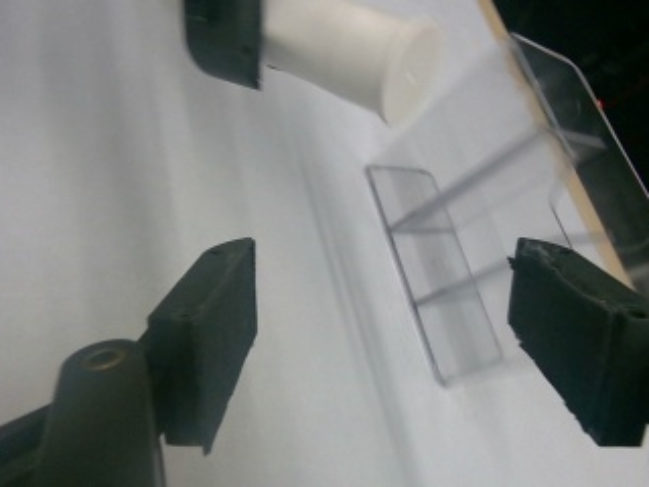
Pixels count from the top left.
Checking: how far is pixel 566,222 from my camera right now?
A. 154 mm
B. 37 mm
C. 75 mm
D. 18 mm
A. 154 mm
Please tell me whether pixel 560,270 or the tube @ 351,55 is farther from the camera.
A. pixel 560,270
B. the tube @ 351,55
B. the tube @ 351,55
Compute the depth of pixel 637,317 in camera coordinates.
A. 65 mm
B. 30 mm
A. 65 mm
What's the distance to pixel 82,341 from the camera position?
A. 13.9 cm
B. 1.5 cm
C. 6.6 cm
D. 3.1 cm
A. 13.9 cm
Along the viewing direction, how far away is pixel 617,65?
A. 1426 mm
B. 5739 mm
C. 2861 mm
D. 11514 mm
A. 1426 mm
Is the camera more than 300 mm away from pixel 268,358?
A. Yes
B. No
B. No
